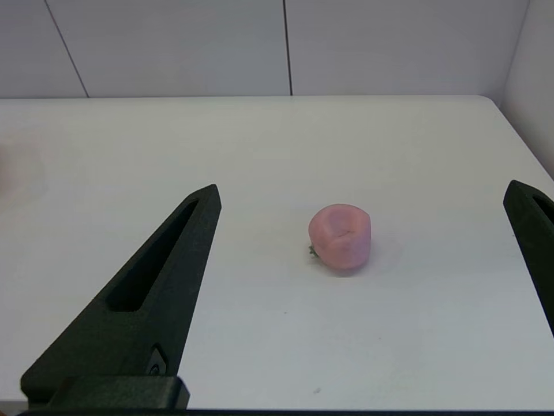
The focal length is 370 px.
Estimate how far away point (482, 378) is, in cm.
28.1
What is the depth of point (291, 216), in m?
0.439
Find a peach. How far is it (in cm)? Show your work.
Pixel: (340, 223)
Edges: (339, 204), (339, 269)
Apparent span = 269 − 204 = 65 px
Actual span ≈ 6.3 cm
Depth = focal length × actual span / apparent span = 370 × 6.3 / 65 = 35.9 cm
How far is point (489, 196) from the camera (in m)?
0.454
